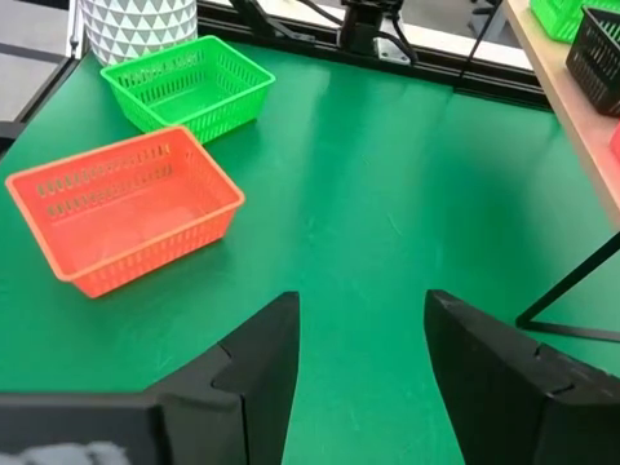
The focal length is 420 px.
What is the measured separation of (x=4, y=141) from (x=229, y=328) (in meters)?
0.309

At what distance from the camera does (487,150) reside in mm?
559

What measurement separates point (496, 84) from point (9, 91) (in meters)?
1.913

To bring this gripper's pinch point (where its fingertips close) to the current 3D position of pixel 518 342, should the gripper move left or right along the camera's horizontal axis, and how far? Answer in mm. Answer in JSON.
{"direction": "right", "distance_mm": 24}

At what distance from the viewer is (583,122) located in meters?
0.361

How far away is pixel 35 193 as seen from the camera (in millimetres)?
342

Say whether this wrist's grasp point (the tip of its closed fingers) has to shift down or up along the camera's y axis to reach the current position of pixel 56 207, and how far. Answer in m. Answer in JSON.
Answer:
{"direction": "up", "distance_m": 0.041}

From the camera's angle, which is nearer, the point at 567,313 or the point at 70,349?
the point at 70,349

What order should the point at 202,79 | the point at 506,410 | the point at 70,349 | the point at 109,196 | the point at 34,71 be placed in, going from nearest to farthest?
the point at 506,410
the point at 70,349
the point at 109,196
the point at 202,79
the point at 34,71

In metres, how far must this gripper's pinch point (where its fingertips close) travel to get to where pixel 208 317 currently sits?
0.258

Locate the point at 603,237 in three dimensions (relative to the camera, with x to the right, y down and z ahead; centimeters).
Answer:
(35.0, 0.5, 48.6)

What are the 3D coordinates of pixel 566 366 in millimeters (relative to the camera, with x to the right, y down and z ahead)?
(41, 21, 64)

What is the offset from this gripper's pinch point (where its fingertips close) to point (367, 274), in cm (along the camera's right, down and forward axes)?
(4.1, 2.0, 28.6)

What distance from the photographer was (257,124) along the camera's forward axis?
0.510 m

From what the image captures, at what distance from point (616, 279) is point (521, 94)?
13.38 inches

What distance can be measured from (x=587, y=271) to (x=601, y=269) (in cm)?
18.0

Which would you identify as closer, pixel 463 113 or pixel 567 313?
pixel 567 313

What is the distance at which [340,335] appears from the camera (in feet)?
1.152

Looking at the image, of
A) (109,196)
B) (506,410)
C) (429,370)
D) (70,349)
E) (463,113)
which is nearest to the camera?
(506,410)

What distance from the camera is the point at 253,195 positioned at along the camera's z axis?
17.13 inches

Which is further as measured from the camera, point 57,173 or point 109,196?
point 109,196

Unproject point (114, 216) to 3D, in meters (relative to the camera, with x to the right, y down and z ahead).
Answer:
(-0.178, -0.015, 0.386)

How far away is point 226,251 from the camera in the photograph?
0.386 meters

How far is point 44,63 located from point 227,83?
1.849 meters

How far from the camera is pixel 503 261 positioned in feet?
1.426

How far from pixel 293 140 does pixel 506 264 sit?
27.6cm

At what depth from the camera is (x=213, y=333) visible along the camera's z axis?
0.334 meters
